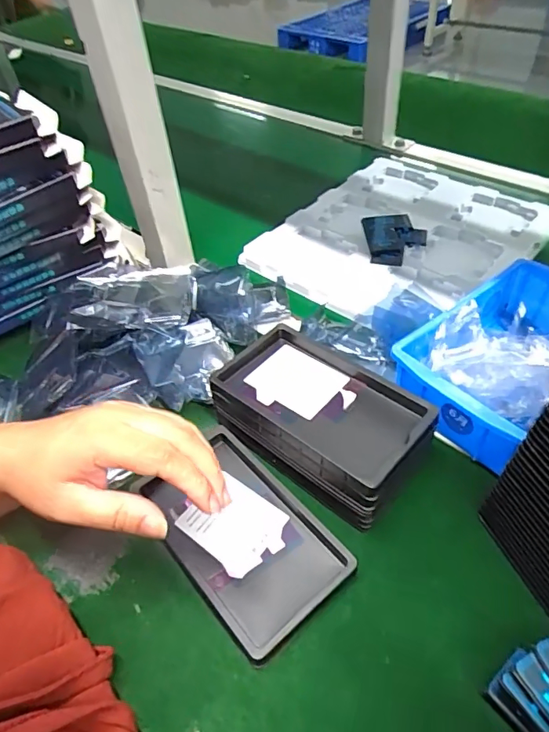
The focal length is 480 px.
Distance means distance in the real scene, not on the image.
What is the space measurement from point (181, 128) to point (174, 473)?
88.6 centimetres

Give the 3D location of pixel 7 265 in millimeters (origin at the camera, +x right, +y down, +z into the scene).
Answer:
(-263, -99, 474)

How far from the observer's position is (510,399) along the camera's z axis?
1.357 feet

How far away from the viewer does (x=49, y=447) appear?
0.846ft

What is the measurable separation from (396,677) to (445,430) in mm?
183

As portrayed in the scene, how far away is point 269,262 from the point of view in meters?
0.590

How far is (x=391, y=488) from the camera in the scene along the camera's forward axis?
1.232 ft

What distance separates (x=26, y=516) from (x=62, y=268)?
0.267m

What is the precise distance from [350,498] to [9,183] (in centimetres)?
39.6

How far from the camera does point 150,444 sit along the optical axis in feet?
0.830

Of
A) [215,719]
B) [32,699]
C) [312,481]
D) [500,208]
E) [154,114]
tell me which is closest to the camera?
[32,699]

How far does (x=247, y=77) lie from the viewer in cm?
108.1

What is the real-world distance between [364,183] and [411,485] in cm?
48.7

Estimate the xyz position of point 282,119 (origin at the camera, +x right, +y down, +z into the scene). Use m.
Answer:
(0.016, -0.474, 0.925)

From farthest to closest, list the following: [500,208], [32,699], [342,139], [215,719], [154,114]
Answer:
[342,139] > [500,208] > [154,114] > [215,719] > [32,699]

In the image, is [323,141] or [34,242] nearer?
[34,242]

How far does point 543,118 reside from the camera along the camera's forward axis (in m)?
0.917

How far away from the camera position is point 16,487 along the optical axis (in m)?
0.263

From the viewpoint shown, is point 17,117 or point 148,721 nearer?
point 148,721

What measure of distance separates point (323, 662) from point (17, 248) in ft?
1.452

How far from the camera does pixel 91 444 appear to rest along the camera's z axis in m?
0.248

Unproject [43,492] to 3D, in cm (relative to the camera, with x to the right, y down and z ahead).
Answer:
(-12.2, 6.7, 25.4)

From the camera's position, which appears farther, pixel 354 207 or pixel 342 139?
pixel 342 139
